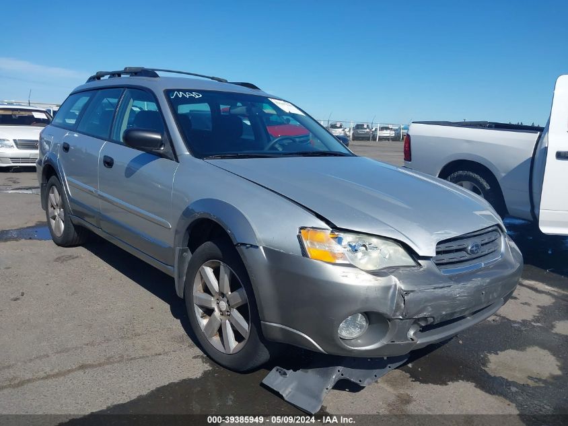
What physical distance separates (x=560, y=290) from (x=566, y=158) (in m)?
1.21

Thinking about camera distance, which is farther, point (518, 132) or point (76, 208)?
point (518, 132)

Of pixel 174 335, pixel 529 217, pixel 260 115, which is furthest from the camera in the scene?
pixel 529 217

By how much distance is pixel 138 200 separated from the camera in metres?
3.56

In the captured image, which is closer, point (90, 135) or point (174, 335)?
point (174, 335)

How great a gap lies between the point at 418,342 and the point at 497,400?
0.71 meters

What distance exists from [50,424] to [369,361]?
1.64 meters

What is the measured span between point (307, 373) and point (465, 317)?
90 centimetres

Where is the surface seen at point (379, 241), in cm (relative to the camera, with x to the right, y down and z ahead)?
(47, 14, 245)

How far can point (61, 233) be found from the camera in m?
5.20

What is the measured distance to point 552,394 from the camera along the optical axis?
2.83 m

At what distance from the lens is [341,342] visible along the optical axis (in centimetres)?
237

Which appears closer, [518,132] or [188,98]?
[188,98]

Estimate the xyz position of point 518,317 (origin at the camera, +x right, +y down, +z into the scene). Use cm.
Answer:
(186, 83, 395)

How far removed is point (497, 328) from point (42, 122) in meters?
12.1

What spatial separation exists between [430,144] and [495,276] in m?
4.13

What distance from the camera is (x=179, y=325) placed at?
139 inches

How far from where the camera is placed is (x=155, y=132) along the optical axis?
3.29m

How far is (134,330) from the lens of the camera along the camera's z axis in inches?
136

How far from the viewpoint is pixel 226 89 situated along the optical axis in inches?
161

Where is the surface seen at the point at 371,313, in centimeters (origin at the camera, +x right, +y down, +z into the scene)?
(41, 48, 237)

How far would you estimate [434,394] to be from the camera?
278cm

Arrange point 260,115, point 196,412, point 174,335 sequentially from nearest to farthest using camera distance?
point 196,412
point 174,335
point 260,115
